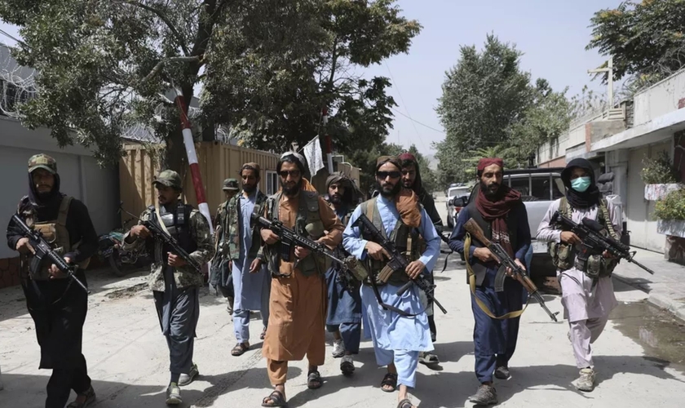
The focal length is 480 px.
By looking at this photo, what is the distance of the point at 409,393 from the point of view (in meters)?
3.74

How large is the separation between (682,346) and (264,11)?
8040 millimetres

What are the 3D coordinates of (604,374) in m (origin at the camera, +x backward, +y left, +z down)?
(-4.07, -2.24, 1.46)

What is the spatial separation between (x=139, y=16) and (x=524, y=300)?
7.60 metres

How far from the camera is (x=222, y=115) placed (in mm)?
9961

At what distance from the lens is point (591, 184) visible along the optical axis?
3.91 metres

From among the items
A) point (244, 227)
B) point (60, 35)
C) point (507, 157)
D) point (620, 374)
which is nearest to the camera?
point (620, 374)

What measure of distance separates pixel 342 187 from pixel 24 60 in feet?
17.1

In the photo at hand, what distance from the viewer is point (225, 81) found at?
8.66 meters

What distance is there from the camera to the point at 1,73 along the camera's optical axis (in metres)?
8.38

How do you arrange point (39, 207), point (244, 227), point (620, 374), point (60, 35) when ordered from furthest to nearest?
point (60, 35), point (244, 227), point (620, 374), point (39, 207)

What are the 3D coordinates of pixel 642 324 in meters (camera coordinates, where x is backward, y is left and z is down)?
(-5.72, -3.61, 1.45)

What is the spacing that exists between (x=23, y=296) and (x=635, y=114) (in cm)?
1462

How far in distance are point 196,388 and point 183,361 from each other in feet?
1.50

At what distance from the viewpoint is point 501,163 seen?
3607mm

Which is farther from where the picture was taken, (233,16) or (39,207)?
(233,16)

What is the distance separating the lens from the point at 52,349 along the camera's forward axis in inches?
127

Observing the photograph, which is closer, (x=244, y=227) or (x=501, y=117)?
(x=244, y=227)

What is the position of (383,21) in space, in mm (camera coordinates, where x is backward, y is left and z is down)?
(-14898, -1292, -5716)

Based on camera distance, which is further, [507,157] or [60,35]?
[507,157]

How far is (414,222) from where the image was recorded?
3.61 metres

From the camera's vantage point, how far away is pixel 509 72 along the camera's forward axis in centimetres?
2969

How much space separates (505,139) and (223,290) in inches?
1055
